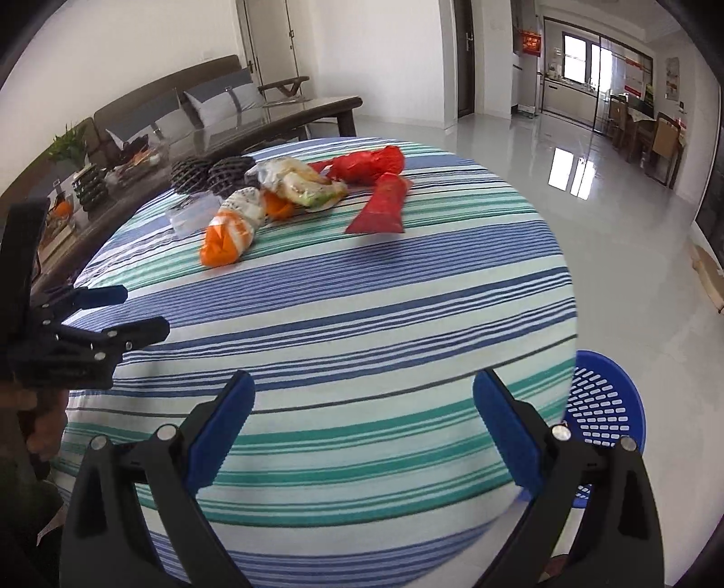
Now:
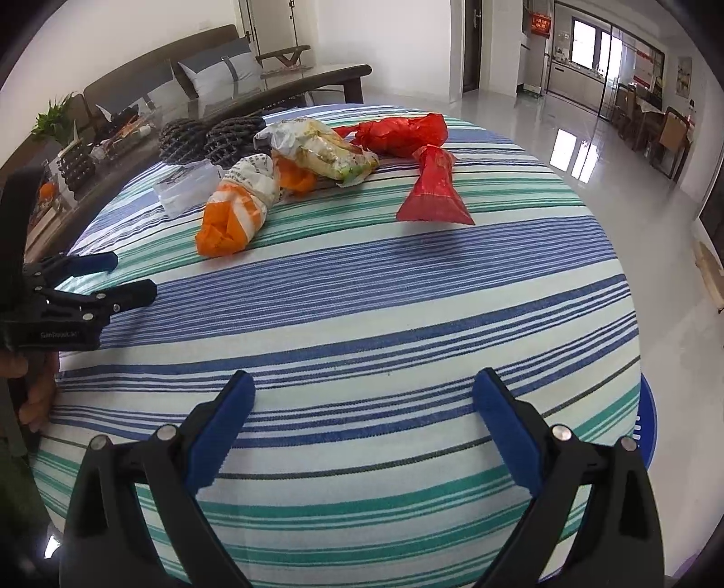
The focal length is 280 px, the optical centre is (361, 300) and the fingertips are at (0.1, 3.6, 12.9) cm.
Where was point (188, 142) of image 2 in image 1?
[194, 176]
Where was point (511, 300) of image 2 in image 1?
[438, 290]
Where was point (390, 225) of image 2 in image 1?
[348, 240]
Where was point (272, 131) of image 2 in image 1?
[259, 169]
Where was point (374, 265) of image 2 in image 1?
[330, 269]
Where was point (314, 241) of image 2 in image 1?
[289, 253]
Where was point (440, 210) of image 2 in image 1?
[379, 224]
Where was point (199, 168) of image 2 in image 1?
[203, 198]
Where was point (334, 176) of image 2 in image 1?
[305, 204]
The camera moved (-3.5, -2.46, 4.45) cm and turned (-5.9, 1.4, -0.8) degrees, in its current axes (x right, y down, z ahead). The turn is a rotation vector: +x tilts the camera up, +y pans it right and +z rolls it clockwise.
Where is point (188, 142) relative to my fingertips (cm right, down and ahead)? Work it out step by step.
Same point in image 1: (194, 176)
Lens distortion: too large to triangulate
Estimated depth ~ 17.8 cm
Right of the camera ~ -15.0 cm
Down from the camera ~ -13.6 cm
From the fingertips = (right, down, depth) - fingertips = (-15.0, -13.6, 17.8) - (0.1, 3.6, 12.9) = (-15.1, -17.2, 4.9) cm
If I closed now, would that point be between the fingertips? no
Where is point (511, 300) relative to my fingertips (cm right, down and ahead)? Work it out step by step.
Same point in image 1: (438, 290)
Lens distortion: too large to triangulate
Estimated depth ~ 13.8 cm
Right of the camera ~ 8.2 cm
Down from the camera ~ 0.0 cm
From the fingertips = (right, down, depth) - fingertips = (8.2, 0.0, 13.8) - (0.1, 3.6, 12.9) = (8.1, -3.6, 0.9) cm
If I closed now, would that point be between the fingertips? no
